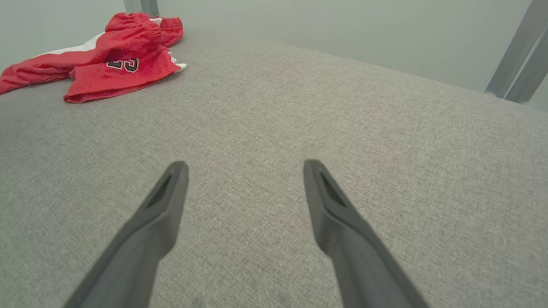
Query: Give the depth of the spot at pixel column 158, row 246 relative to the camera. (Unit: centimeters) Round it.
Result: 8 cm
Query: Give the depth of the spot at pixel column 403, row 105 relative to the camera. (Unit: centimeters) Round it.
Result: 31 cm
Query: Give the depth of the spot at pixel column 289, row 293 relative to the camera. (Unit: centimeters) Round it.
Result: 17 cm
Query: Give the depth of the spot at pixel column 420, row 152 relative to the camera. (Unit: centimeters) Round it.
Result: 25 cm
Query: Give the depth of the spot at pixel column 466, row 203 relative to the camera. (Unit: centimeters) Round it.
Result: 22 cm
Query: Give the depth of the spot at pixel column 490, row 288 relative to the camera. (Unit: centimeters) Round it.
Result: 17 cm
